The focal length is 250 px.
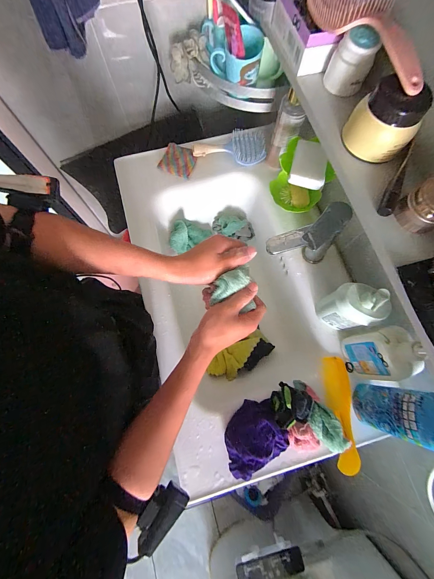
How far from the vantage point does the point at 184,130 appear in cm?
77.2

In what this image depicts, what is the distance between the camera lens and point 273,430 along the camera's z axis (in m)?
0.44

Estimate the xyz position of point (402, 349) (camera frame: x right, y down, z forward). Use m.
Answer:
(0.287, 0.092, 0.388)

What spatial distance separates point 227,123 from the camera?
744 millimetres

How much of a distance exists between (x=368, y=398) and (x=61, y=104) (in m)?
1.02

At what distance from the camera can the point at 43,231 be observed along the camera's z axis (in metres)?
0.31

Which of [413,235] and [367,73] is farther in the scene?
[367,73]

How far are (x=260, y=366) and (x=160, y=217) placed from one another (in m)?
0.45

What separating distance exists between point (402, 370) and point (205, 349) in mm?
324

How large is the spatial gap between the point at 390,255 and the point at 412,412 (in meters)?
0.23

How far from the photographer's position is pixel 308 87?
0.38 meters

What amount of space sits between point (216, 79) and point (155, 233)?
384mm

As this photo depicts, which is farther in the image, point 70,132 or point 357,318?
point 70,132

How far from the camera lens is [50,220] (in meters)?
0.31

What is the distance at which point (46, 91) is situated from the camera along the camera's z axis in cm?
62.6

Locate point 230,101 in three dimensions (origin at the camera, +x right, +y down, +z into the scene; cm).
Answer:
(3.2, -46.0, 59.4)

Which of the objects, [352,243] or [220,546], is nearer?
[352,243]

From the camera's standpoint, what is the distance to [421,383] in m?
0.40

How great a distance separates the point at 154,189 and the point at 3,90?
0.45m

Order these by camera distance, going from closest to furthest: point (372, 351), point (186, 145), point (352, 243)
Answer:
point (372, 351)
point (352, 243)
point (186, 145)

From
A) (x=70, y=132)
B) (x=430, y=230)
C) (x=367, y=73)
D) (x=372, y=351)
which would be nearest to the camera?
(x=430, y=230)

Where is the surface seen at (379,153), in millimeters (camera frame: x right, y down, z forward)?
(209, -176, 319)

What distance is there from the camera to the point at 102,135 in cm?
76.3
